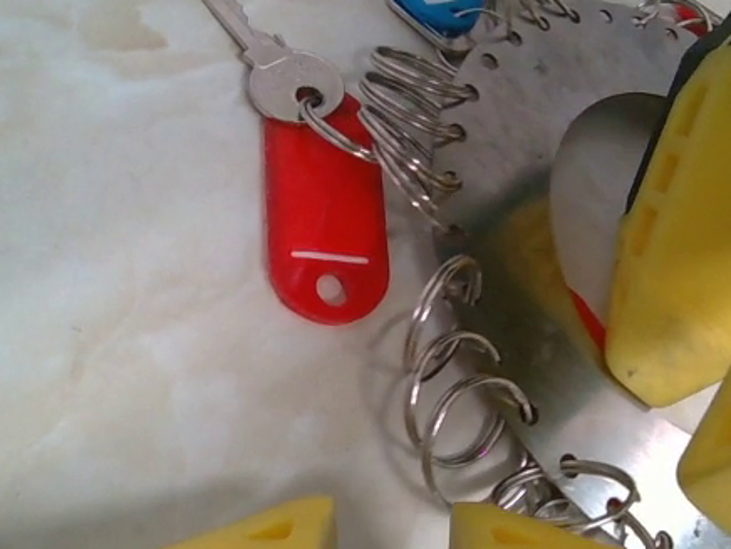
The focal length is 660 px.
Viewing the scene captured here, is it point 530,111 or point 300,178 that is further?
point 530,111

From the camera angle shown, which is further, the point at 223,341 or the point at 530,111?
the point at 530,111

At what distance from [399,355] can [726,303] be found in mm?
59

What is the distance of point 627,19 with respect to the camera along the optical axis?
176 millimetres

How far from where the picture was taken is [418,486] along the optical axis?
10.7 cm

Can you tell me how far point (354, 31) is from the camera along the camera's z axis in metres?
0.14

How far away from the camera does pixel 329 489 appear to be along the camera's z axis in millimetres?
101

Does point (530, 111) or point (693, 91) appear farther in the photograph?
point (530, 111)

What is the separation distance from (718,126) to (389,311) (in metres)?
0.06

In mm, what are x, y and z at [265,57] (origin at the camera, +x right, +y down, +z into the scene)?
(-20, -43, 133)

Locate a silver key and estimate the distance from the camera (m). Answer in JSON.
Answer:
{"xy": [250, 42], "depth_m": 0.133}

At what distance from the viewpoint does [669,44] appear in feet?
0.59

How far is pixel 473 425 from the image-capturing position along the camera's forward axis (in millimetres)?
115

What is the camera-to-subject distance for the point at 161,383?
0.326ft

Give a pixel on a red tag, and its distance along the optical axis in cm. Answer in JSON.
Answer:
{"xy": [319, 227], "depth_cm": 11.7}

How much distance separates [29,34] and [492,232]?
0.299ft

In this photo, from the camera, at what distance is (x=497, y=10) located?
16.4 cm

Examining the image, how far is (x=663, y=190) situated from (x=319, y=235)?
0.213 feet

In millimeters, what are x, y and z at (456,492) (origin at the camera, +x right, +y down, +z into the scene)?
(15, 36, 108)
